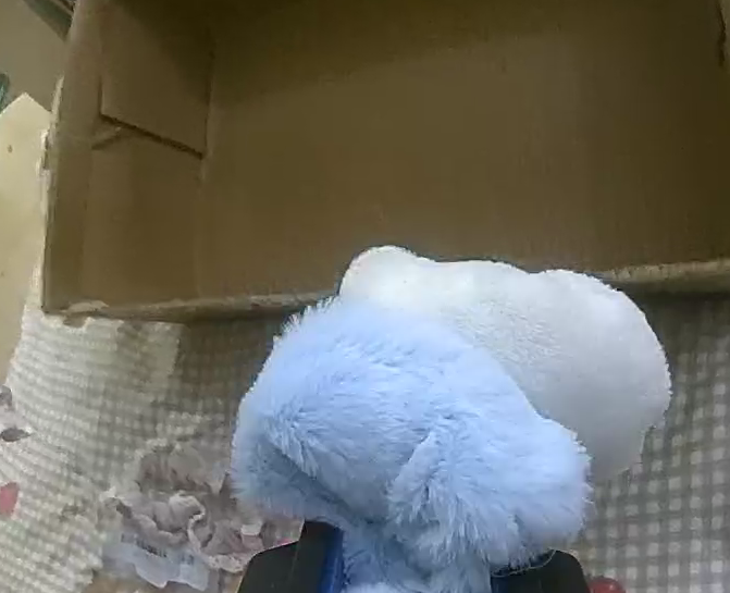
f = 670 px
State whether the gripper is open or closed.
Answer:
The gripper is partly open, with its jaws around a soft object.
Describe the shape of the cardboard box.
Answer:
The cardboard box is rectangular.
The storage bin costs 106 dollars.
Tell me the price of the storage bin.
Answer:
106 dollars
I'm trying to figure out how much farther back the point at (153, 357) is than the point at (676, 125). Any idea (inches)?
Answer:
Close to 3.6 in.
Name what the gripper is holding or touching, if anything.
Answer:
a fluffy light blue and white plush
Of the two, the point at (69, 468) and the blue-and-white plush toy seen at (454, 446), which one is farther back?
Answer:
Looks like the point at (69, 468).
